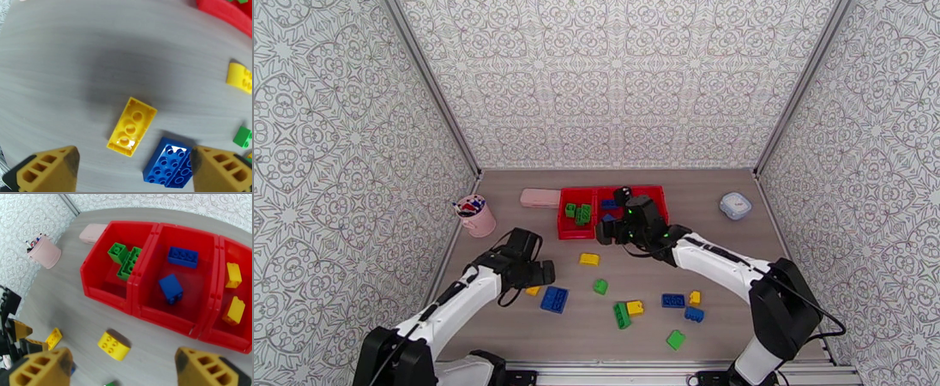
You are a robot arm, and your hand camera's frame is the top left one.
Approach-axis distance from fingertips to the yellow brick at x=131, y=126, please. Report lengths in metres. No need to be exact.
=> 0.05 metres.
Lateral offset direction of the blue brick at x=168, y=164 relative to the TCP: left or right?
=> Right.
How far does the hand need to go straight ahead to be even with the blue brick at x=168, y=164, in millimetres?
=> 24 millimetres.
